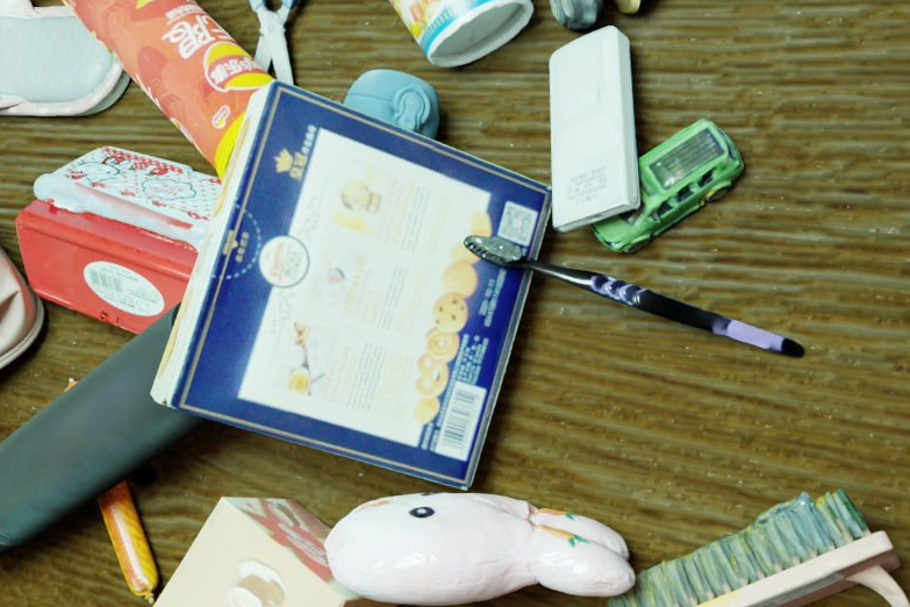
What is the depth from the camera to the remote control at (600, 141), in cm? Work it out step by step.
Edge pixels: (591, 31), (598, 221)
Physical span parallel to the image plane ≈ 10.8 cm
Span in pixels = √((598 − 591)² + (221 − 31)²) = 190 px
Focal length ≈ 1070 px
Depth = focal length × physical span ÷ span in pixels = 1070 × 10.8 ÷ 190 = 60.8 cm
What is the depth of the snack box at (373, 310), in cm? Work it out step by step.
Edge pixels: (397, 127), (301, 445)
Physical span parallel to the image plane ≈ 18.4 cm
Span in pixels = √((397 − 301)² + (445 − 127)²) = 332 px
Depth = focal length × physical span ÷ span in pixels = 1070 × 18.4 ÷ 332 = 59.3 cm
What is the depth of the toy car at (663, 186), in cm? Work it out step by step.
Edge pixels: (594, 235), (733, 141)
Physical span parallel to the image plane ≈ 9.4 cm
Span in pixels = √((733 − 594)² + (235 − 141)²) = 168 px
Depth = focal length × physical span ÷ span in pixels = 1070 × 9.4 ÷ 168 = 59.9 cm
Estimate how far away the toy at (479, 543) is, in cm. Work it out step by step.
Edge pixels: (324, 548), (628, 548)
Physical span parallel to the image plane ≈ 15.9 cm
Span in pixels = 628 − 324 = 304 px
Depth = focal length × physical span ÷ span in pixels = 1070 × 15.9 ÷ 304 = 56.0 cm
